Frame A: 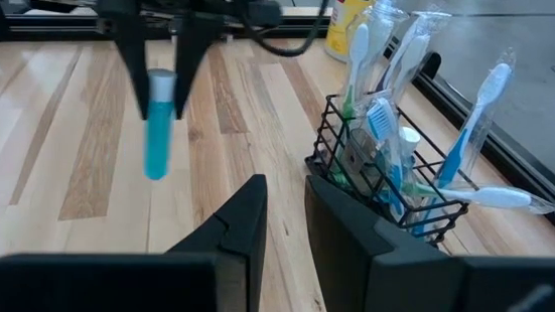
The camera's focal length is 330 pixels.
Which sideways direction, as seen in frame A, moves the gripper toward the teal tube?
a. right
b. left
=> b. left
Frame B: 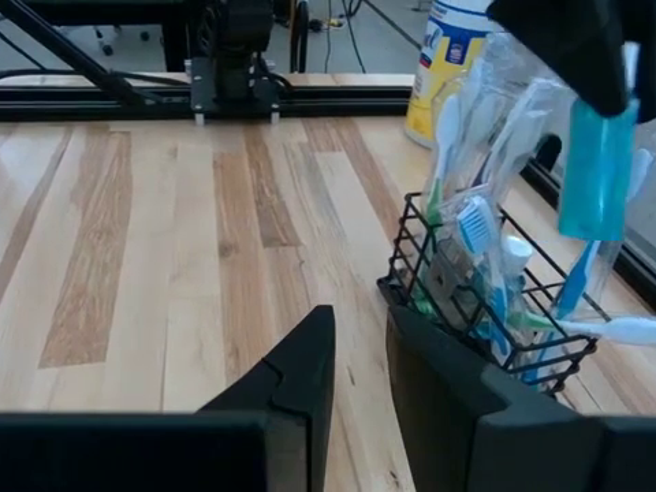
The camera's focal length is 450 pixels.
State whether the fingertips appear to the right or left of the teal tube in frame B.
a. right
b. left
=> b. left
